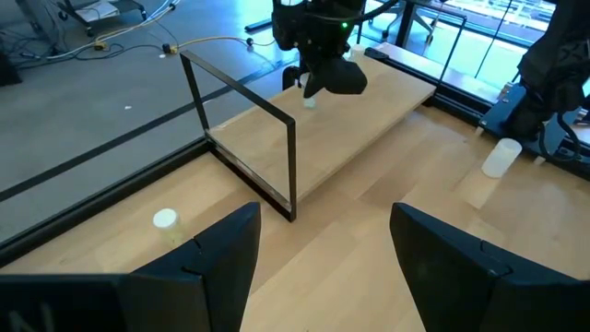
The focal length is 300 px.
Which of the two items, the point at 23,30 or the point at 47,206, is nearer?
the point at 47,206

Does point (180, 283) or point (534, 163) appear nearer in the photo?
point (180, 283)

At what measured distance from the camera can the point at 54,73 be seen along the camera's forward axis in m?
2.220

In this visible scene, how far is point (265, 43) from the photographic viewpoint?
2.621 m

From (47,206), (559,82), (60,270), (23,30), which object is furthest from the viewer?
(23,30)

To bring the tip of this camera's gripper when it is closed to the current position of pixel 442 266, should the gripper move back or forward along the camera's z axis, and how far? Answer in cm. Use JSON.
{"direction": "back", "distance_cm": 3.7}

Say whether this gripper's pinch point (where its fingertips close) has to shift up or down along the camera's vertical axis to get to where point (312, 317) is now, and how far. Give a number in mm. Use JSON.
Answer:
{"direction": "down", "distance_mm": 151}

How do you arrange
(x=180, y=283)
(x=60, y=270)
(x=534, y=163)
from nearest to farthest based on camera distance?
1. (x=180, y=283)
2. (x=60, y=270)
3. (x=534, y=163)

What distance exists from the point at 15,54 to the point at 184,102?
1558 millimetres

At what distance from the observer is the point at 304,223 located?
1.385 feet

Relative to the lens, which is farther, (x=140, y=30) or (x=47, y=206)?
(x=140, y=30)

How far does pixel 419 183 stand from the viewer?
0.479 meters

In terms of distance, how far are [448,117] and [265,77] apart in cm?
184.3

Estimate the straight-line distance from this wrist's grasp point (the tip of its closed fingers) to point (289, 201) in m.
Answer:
0.284

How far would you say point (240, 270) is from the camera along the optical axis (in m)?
0.085

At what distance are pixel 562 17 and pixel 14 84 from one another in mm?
2961

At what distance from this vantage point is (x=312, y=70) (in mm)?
421

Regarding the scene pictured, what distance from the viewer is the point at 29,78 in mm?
2162

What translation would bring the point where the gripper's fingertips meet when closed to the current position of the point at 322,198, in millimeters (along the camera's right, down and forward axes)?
(27, 27, 342)

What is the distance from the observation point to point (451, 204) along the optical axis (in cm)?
45.1

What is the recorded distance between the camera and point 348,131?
0.492m

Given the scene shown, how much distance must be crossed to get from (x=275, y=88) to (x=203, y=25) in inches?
50.41

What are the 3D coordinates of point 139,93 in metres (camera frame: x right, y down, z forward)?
(-1.109, -0.525, 2.077)

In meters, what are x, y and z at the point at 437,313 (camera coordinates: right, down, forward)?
(0.035, 0.037, 0.075)

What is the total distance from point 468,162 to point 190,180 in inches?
18.41

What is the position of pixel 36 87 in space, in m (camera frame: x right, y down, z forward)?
(-1.854, -0.577, 2.093)

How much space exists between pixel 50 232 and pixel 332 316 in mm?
379
